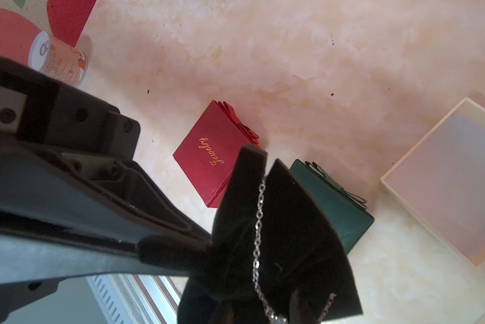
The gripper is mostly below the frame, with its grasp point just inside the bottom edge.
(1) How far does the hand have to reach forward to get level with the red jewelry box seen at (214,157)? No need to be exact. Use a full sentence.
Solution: The gripper's remaining advance to be level with the red jewelry box seen at (214,157) is 0.18 m.
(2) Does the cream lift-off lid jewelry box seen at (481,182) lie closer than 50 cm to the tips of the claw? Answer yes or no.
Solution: Yes.
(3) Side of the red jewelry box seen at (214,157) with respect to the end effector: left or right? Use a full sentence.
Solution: To line up with the red jewelry box seen at (214,157), the gripper must shift left.
